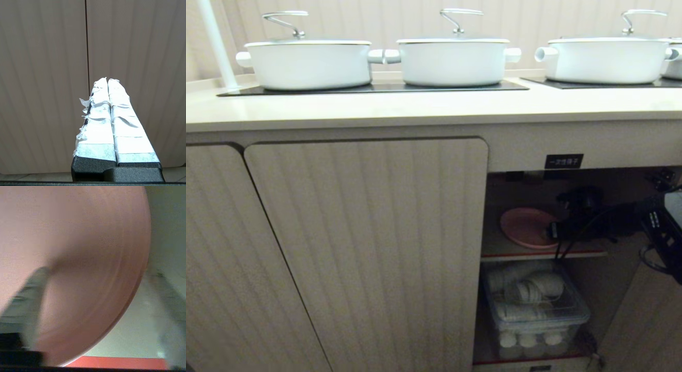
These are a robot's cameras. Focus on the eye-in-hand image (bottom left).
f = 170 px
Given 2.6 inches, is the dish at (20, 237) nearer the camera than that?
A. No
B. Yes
A
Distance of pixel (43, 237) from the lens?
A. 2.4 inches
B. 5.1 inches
B
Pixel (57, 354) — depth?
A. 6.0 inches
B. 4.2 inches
B
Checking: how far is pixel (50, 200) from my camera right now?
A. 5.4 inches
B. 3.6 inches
A
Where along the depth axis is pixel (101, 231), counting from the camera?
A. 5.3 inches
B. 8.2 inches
A
